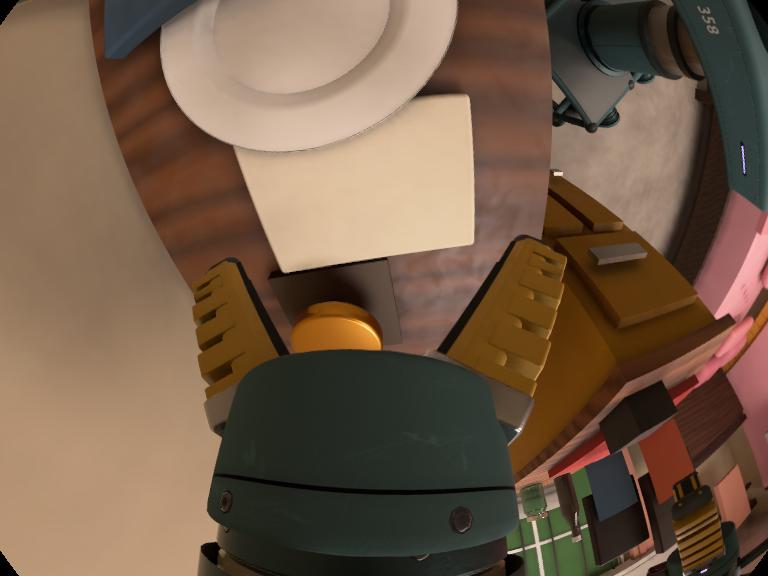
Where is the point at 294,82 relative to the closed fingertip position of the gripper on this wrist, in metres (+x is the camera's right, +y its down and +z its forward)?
(-0.059, -0.139, 0.036)

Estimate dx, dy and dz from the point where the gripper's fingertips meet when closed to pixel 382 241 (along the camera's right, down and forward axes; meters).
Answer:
(0.003, -0.033, 0.116)

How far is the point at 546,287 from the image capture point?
7.7 centimetres

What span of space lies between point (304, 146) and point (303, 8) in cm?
10.8

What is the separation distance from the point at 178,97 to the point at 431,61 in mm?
188

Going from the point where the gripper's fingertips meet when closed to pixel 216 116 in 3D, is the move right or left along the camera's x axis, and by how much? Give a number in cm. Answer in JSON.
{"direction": "left", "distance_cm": 11.9}

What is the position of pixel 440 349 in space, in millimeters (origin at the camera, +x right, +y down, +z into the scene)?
(14, 15, 69)

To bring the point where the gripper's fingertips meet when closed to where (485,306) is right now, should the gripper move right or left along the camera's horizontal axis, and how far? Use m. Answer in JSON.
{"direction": "right", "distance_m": 0.033}

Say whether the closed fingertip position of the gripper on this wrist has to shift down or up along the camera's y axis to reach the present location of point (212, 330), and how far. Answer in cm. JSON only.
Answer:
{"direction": "down", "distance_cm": 2.0}

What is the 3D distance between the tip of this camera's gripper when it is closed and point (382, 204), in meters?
0.111

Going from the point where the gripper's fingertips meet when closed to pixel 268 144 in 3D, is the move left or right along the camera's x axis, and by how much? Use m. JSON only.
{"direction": "left", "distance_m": 0.078}

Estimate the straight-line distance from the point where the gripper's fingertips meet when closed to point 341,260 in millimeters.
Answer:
133

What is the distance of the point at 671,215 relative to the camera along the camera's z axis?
107.6 cm

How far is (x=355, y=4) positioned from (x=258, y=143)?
0.404ft

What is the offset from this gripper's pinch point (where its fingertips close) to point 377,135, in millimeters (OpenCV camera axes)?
(0, -101, 59)

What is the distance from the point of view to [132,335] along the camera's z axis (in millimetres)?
237

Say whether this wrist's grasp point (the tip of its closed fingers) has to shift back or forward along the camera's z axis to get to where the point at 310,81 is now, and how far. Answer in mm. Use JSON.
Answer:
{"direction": "forward", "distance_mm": 36}

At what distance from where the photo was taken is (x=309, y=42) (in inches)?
5.34

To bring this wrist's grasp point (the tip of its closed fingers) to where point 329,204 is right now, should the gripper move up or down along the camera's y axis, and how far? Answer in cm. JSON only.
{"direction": "up", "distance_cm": 5.9}

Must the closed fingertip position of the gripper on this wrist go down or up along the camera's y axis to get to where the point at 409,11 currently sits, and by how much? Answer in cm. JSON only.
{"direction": "up", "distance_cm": 17.0}
